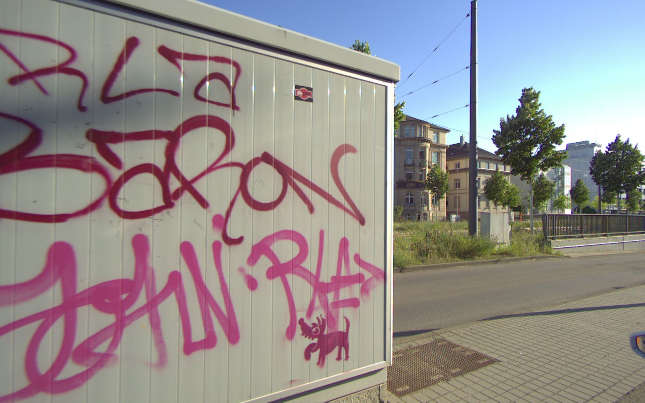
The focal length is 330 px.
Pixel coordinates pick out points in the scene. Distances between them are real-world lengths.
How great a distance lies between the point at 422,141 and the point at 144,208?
58313 millimetres

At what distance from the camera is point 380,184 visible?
1857mm

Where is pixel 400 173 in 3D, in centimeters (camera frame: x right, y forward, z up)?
(1264, 5559, 486)

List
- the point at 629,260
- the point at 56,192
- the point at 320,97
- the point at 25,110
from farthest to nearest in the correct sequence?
1. the point at 629,260
2. the point at 320,97
3. the point at 56,192
4. the point at 25,110

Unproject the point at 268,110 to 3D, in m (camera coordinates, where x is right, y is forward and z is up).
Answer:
(-0.23, 1.37, 0.37)

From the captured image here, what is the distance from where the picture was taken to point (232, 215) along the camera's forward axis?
1.47 meters

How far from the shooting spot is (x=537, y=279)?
23.9ft

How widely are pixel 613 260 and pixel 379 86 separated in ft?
43.7

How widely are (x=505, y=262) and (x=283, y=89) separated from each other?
10.0 meters

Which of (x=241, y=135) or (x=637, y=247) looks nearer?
(x=241, y=135)

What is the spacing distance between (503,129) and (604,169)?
10.4 metres

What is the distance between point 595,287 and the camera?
21.9 ft

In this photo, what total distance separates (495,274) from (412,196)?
1909 inches

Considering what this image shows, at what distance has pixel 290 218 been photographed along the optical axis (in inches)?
57.7

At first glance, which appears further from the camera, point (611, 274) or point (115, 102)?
point (611, 274)

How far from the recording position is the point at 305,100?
5.01 ft

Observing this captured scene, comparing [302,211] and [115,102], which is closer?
[115,102]

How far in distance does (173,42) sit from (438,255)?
369 inches

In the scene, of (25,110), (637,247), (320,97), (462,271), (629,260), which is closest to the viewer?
(25,110)

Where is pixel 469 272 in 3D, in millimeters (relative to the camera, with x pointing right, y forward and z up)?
(3456, 7903, -1564)

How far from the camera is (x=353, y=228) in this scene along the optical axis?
1731 millimetres

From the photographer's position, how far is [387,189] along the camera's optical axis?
1.80 metres

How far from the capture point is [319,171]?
1.59 meters
